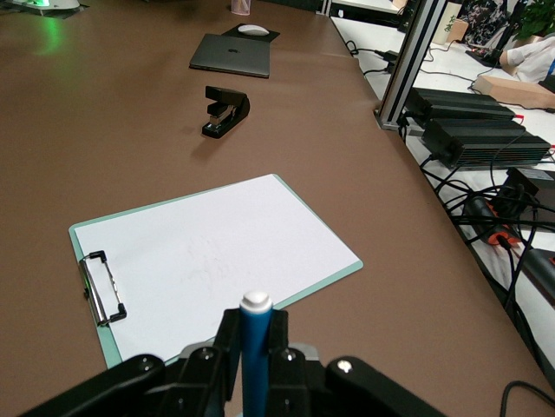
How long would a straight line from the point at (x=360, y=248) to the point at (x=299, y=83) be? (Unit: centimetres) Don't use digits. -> Sixty centimetres.
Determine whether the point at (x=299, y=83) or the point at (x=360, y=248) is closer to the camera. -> The point at (x=360, y=248).
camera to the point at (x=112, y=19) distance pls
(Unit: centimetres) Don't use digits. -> One hundred ten centimetres.
